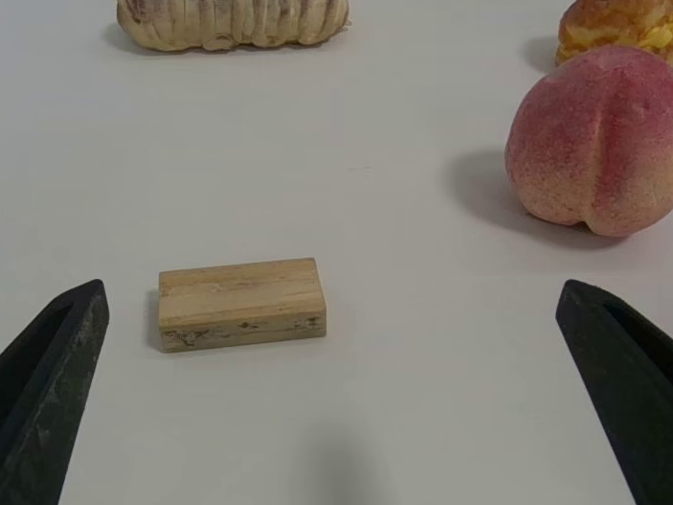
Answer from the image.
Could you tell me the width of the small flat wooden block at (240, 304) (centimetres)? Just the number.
3
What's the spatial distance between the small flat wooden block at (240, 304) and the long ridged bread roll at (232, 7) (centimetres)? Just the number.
25
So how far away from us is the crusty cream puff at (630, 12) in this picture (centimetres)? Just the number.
34
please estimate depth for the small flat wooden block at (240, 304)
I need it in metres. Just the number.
0.23
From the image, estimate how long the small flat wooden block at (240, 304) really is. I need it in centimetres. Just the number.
6
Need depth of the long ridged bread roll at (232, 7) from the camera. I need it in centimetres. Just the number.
39
